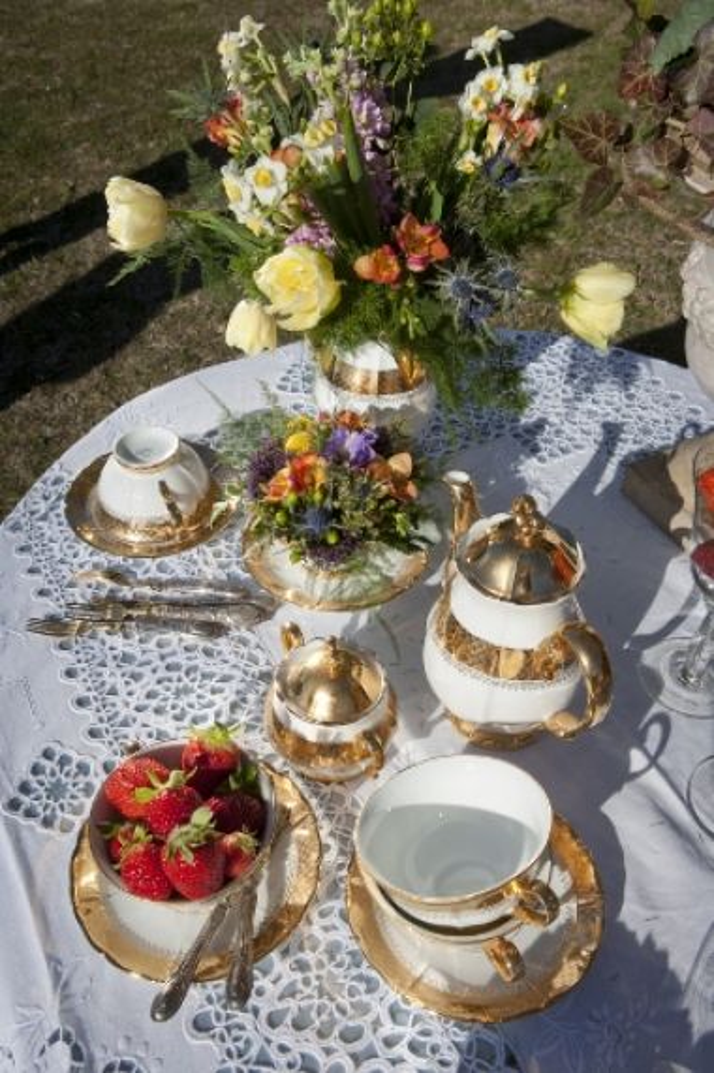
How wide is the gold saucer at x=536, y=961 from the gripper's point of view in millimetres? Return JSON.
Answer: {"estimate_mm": 141}
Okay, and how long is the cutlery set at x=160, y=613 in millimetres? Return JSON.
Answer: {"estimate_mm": 186}
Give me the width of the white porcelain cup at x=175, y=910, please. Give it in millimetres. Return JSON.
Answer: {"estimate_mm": 91}
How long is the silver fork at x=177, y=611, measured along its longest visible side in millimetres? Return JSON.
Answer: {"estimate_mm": 154}
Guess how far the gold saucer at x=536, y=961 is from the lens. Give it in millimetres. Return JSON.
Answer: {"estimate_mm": 910}
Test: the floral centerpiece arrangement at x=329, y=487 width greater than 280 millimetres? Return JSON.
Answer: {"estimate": false}
